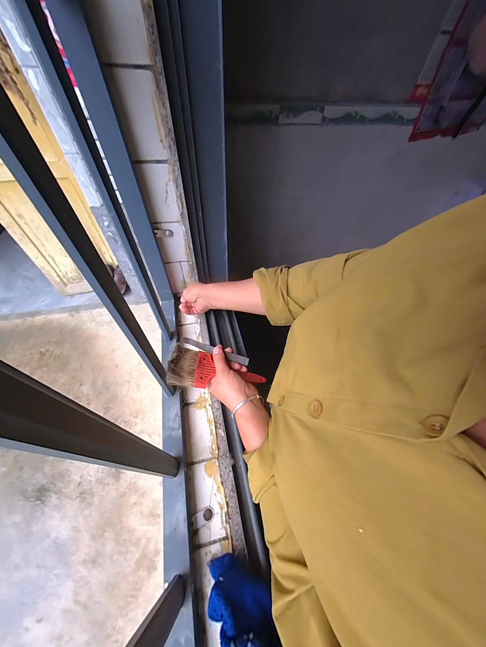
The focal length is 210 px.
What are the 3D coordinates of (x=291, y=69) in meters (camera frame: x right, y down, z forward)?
(0.156, -0.816, 0.676)

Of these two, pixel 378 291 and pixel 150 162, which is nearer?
pixel 378 291

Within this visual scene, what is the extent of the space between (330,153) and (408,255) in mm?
1178

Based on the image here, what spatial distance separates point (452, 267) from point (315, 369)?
139 mm

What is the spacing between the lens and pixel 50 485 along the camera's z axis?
3.558 feet

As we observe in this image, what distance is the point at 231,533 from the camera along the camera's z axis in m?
0.313

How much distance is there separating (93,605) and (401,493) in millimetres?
1449

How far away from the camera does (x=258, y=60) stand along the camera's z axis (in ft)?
2.177

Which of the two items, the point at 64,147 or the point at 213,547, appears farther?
the point at 64,147

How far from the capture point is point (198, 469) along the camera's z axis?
359 millimetres

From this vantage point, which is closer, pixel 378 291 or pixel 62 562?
pixel 378 291

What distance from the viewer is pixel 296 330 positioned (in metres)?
0.259

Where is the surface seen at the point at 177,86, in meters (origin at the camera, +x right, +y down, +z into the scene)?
(-0.088, -0.322, 0.286)

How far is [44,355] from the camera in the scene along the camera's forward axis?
156.1 centimetres

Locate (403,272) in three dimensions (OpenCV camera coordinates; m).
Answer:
(0.138, -0.044, 0.181)

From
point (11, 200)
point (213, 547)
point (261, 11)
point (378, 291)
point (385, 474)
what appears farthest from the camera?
point (11, 200)

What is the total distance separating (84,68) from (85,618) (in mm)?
1648

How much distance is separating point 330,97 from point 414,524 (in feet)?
4.107

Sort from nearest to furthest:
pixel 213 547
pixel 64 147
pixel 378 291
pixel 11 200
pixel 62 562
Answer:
pixel 378 291, pixel 213 547, pixel 62 562, pixel 64 147, pixel 11 200

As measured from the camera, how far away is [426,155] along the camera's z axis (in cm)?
108.2

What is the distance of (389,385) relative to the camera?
16.2 centimetres

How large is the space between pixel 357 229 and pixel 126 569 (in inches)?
85.68

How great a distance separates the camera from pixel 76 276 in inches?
68.53
